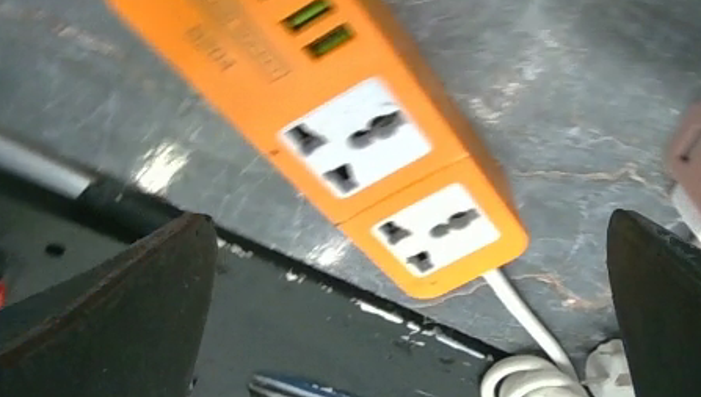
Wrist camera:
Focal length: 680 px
The surface at (102, 185) lies at a distance from the surface at (325, 242) of about 3.3 inches.
Depth comparison of the surface at (229, 44) and the surface at (325, 242): the farther is the surface at (325, 242).
The straight-line distance between the surface at (93, 135) and the surface at (30, 328) is 5.6 inches.
The range from the camera to the surface at (352, 38) is 6.8 inches.
The actual distance between the surface at (229, 44) and the surface at (352, 38) is close to 1.2 inches.
